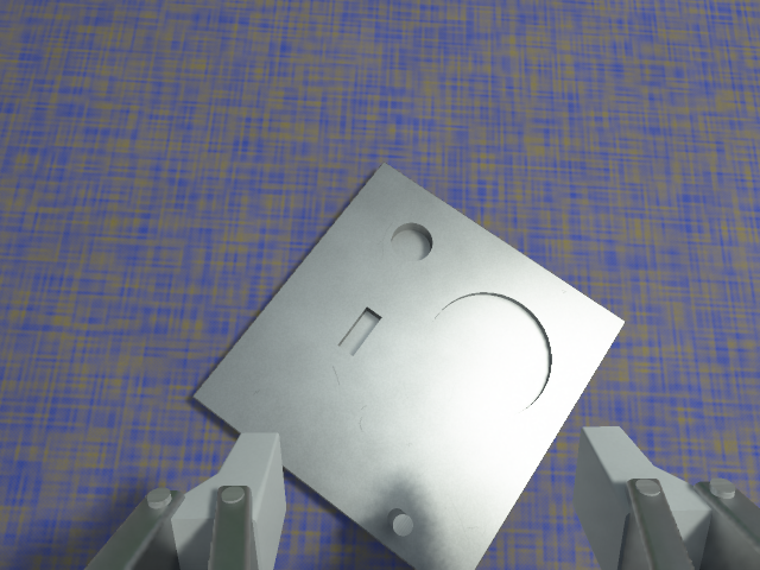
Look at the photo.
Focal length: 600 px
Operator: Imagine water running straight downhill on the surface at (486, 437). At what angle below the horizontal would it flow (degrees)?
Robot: 0 deg
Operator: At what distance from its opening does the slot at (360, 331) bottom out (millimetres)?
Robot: 7 millimeters
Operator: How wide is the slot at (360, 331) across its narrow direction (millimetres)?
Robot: 8 millimeters
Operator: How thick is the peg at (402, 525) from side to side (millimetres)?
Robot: 7 millimeters
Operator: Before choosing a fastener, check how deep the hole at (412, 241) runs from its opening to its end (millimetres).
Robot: 8 millimeters
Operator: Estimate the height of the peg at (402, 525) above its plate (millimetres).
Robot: 31 millimeters
